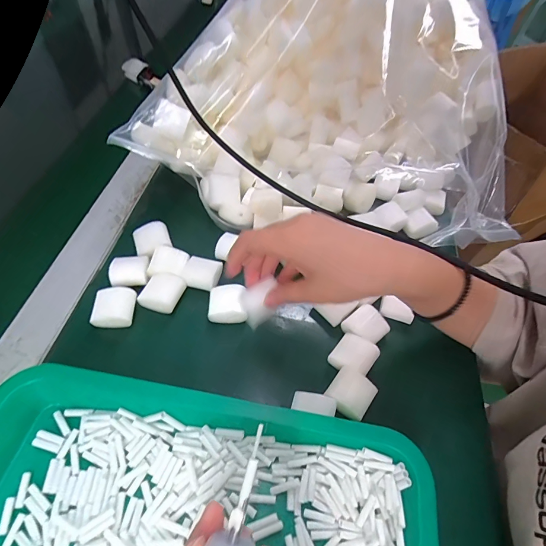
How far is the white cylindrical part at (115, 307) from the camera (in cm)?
33.3
